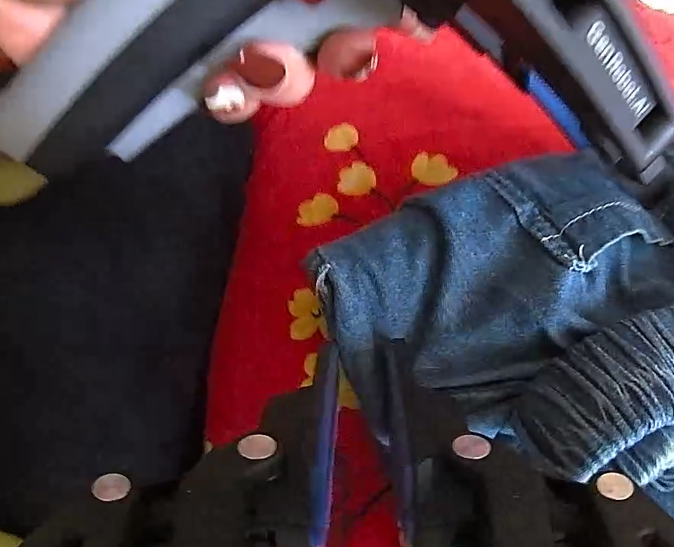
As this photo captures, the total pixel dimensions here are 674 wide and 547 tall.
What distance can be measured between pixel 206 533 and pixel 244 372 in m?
0.124

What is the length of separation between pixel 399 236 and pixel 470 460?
81 mm

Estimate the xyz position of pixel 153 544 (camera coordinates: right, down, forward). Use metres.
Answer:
(-0.032, 0.047, 0.068)

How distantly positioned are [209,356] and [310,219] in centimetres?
7.4

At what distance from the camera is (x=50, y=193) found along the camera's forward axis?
180 mm

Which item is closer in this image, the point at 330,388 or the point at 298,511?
the point at 298,511

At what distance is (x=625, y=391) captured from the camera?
0.098 m

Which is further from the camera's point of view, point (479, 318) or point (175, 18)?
point (479, 318)

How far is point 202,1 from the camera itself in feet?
0.292

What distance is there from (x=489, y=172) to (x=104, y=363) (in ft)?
0.523

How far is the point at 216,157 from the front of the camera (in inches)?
8.62

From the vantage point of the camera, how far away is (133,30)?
0.296 ft

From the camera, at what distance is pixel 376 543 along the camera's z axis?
0.420 ft

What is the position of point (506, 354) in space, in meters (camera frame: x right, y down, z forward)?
(0.046, 0.023, 0.122)

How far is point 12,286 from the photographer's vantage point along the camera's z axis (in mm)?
159

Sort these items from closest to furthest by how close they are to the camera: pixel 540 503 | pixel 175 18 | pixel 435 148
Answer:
pixel 540 503 → pixel 175 18 → pixel 435 148

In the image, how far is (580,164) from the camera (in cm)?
15.7

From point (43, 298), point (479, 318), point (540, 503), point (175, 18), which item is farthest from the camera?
point (43, 298)

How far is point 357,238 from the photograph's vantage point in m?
0.146

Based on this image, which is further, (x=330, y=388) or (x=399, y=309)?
(x=399, y=309)

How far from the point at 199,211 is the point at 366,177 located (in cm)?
7.7

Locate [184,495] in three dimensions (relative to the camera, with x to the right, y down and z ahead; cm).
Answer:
(-2.5, 3.6, 6.8)

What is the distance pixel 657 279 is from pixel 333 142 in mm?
160
